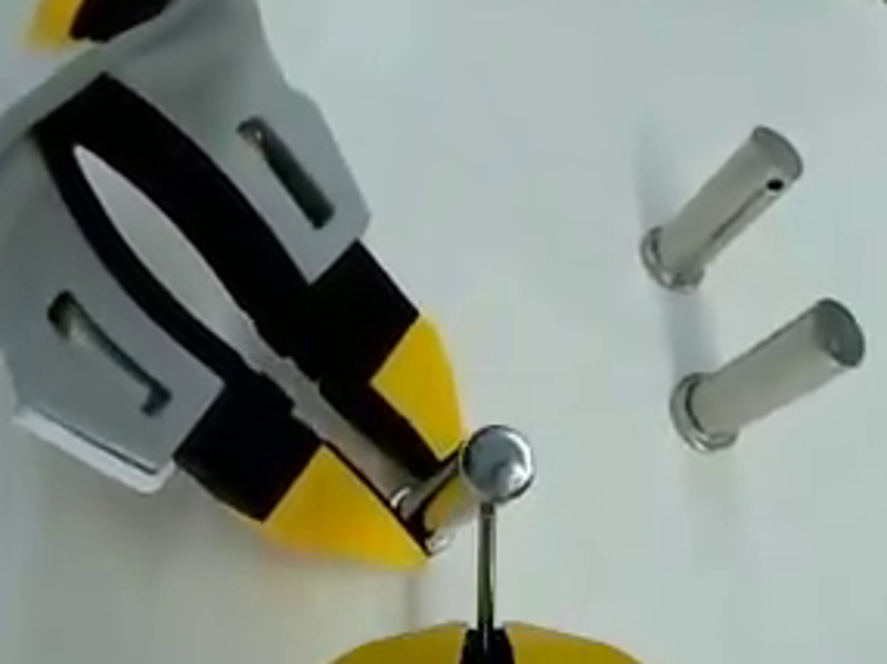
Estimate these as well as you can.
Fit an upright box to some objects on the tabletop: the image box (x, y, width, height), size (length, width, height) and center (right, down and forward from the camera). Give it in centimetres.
1. silver metal cylinder: [670, 298, 195, 155], [1.9, 1.9, 6.5], [8.9, 1.4, 17.0] cm

